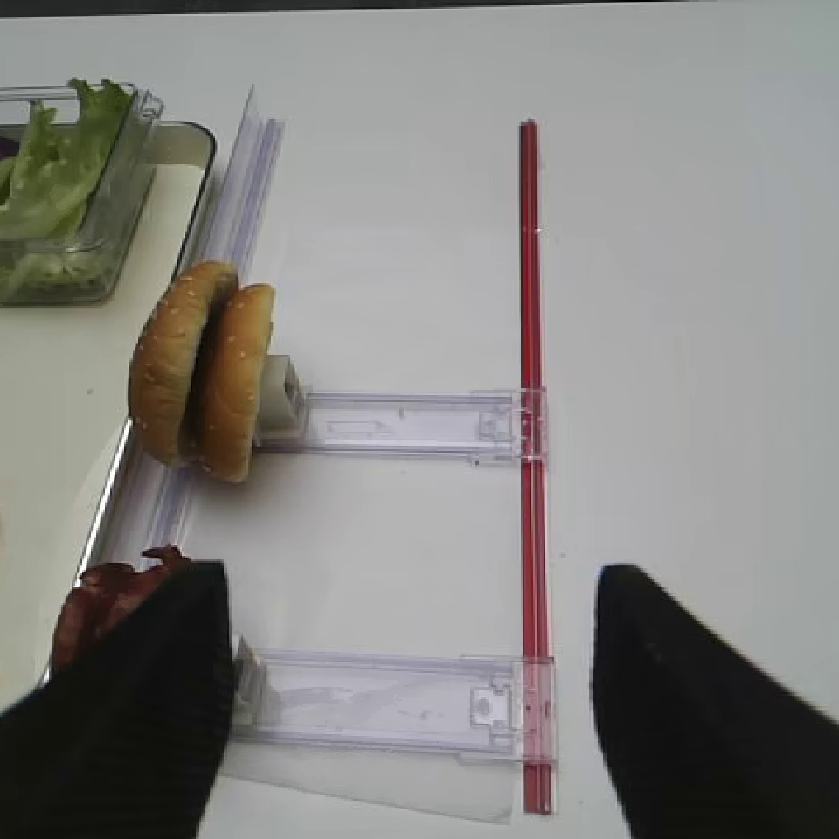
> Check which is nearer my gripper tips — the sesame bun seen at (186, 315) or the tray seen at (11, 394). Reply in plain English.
Of the two candidates, the sesame bun seen at (186, 315) and the tray seen at (11, 394), the one nearest the TCP is the sesame bun.
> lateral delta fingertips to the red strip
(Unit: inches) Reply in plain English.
The left-right offset of the red strip with respect to the end effector is 2.0 in to the right.
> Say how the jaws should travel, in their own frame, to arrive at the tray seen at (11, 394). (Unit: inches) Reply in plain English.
In the end effector's own frame, reaching the tray seen at (11, 394) takes a move of 7.9 in to the left, 3.4 in down and 12.0 in forward.
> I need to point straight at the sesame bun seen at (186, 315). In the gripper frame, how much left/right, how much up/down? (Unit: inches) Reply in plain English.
In the gripper's frame, pointing the fingers straight at the sesame bun seen at (186, 315) calls for a shift of 3.5 in to the left and 0.8 in down.
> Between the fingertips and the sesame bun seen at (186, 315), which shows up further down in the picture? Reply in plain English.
In the picture, the fingertips appear further down.
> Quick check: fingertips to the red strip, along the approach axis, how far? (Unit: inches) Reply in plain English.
The approach depth from the fingertips to the red strip is about 7.8 in.
